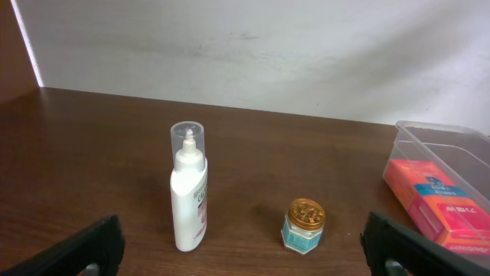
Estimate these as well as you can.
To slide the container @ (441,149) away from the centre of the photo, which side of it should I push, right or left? Left.
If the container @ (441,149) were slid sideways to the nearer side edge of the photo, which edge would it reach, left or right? Right.
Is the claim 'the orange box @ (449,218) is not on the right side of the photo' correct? No.
